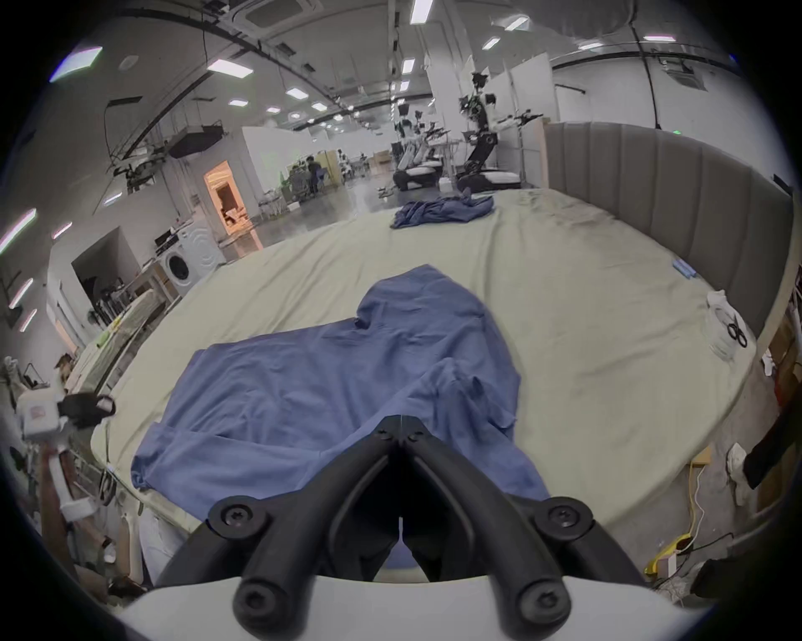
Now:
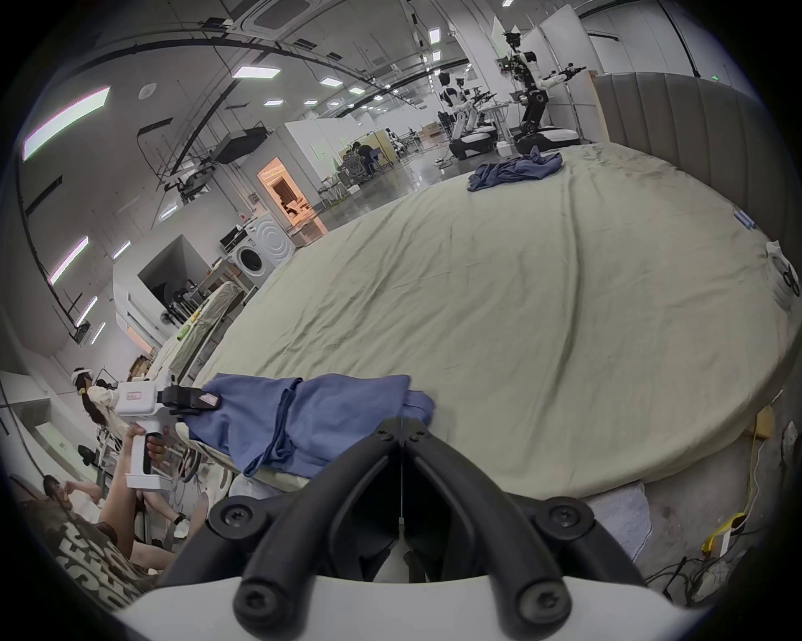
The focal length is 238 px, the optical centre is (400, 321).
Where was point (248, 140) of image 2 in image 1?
[203, 138]
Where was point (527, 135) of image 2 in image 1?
[469, 174]
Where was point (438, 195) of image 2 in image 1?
[362, 228]
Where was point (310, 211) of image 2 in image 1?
[248, 222]
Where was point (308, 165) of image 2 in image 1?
[254, 174]
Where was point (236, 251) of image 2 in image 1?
[165, 256]
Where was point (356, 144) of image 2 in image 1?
[309, 159]
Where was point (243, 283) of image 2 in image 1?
[168, 291]
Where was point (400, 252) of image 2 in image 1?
[307, 288]
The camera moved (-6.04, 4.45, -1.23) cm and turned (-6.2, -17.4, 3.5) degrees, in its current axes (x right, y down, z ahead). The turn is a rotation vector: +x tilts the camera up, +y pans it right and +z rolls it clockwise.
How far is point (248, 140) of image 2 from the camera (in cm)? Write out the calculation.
Same point in image 1: (203, 138)
Lens distortion: too large to triangulate
Depth by eye ~ 470.4 cm
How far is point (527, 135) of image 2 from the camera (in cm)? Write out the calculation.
Same point in image 1: (469, 174)
Lens distortion: too large to triangulate
Depth by eye ~ 170.4 cm
